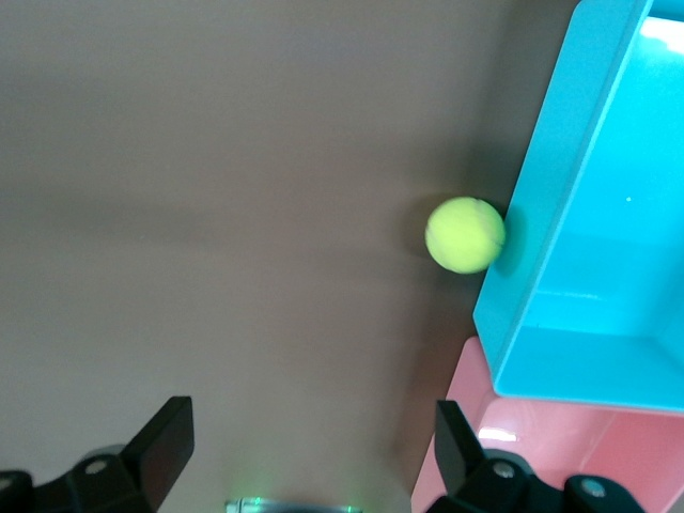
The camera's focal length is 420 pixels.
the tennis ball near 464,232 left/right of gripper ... right
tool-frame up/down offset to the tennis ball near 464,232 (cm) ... up 5.9
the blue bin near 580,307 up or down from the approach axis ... down
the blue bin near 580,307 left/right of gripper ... right
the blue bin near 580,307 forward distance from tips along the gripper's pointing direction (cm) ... 27.7
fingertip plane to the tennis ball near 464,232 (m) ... 0.204
